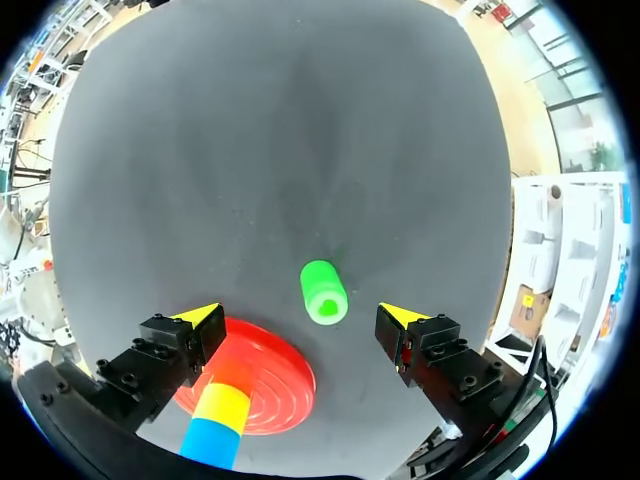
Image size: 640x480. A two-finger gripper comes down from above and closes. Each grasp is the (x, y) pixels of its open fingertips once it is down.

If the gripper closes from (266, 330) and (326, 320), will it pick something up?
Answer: No

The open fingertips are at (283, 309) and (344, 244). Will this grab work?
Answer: Yes

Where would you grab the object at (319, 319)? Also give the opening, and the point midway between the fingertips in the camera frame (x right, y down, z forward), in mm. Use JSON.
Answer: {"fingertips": [[289, 293], [354, 277]], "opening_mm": 45, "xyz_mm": [9, 35, 138]}

